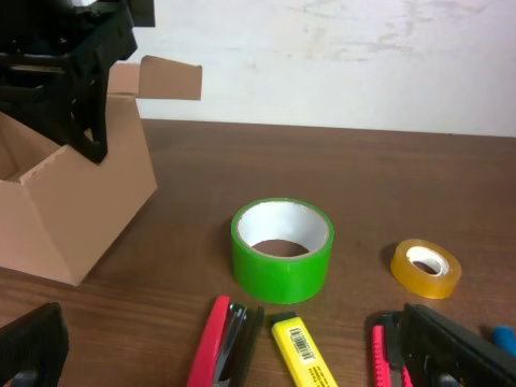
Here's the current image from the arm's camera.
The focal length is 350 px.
If a tracker's offset is estimated x minus true x (rightward positive), and it put the estimate on the green-edged tape roll at (283,280) when the truth was the yellow tape roll at (418,254), is the offset negative or positive?
=> Negative
If the image were displayed upside down on a monitor, which of the yellow pen at (309,370) or the yellow tape roll at (418,254) would a viewer see further up the screen?
=> The yellow pen
Coming at the yellow pen at (309,370) from the side opposite the gripper: is that from the left or right in the image?
=> Right
Seen from the camera, is the motion right or left when the hand shifts sideways from where the yellow tape roll at (418,254) is to where the yellow pen at (309,370) is?
=> Left
